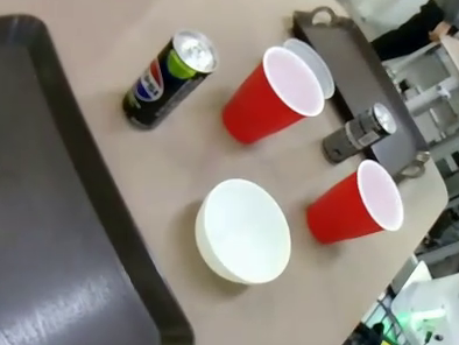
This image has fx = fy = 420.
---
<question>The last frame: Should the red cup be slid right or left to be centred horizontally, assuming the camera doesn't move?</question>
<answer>left</answer>
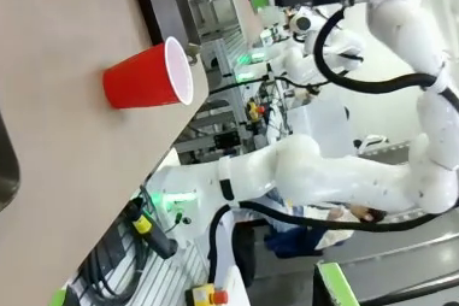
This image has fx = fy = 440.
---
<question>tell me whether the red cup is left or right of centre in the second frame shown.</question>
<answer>left</answer>
